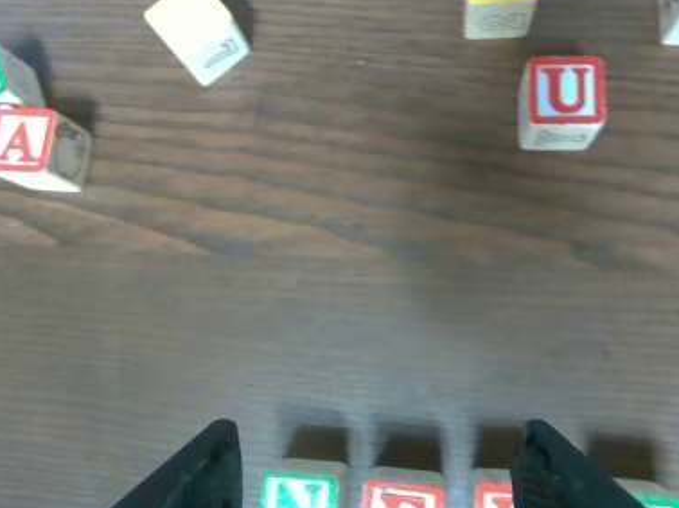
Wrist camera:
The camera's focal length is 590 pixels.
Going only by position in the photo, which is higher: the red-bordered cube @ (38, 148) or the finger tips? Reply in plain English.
In the photo, the red-bordered cube @ (38, 148) appears higher than the finger tips.
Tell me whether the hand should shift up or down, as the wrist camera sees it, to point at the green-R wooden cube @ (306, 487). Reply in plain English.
Shift down, then it points at the green-R wooden cube @ (306, 487).
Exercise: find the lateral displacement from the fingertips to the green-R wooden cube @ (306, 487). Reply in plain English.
It comes to 0.024 m left.
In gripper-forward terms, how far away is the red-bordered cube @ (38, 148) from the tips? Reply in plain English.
About 0.179 m, forward only.
